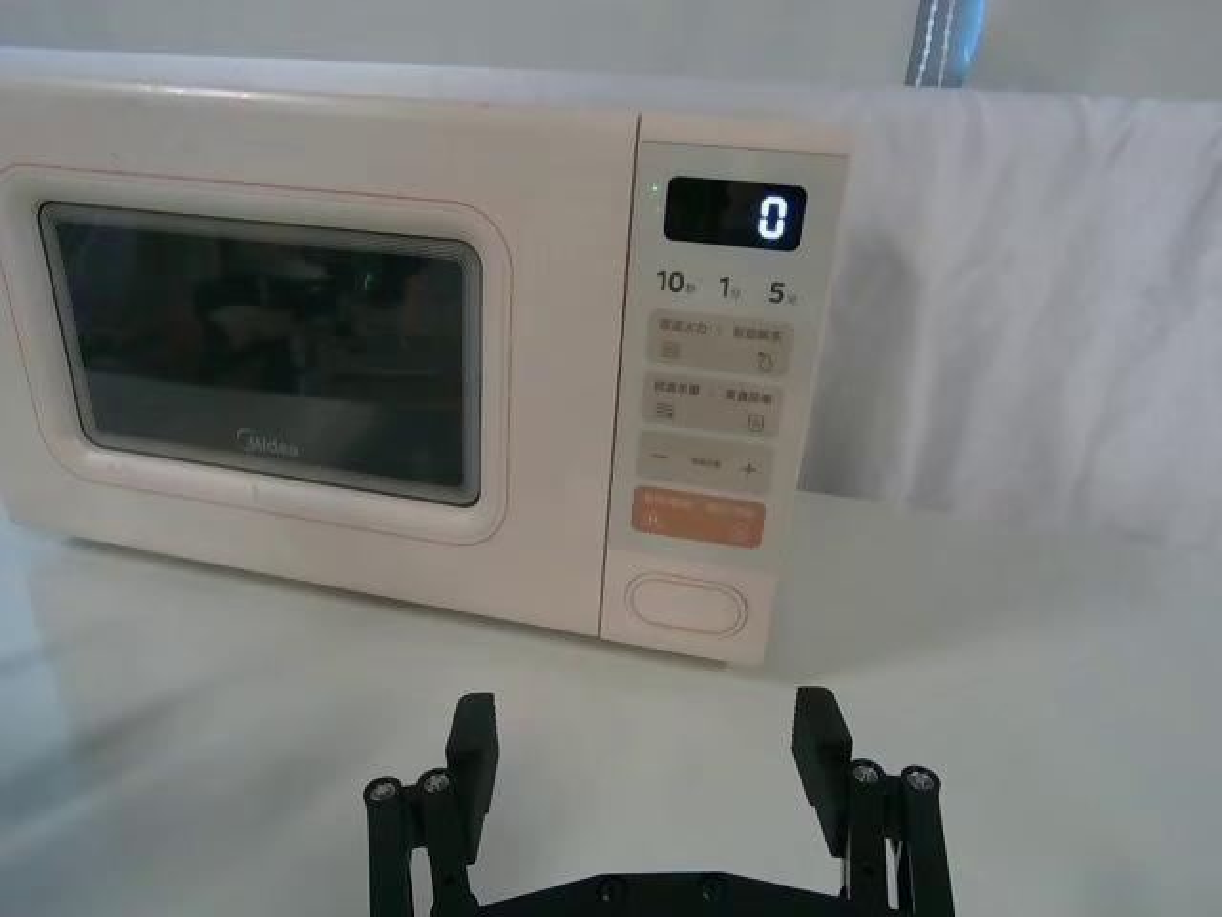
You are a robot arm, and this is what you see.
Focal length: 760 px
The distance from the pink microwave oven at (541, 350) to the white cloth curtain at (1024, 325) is 44.7 centimeters.
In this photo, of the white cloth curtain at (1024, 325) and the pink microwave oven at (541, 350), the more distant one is the white cloth curtain.
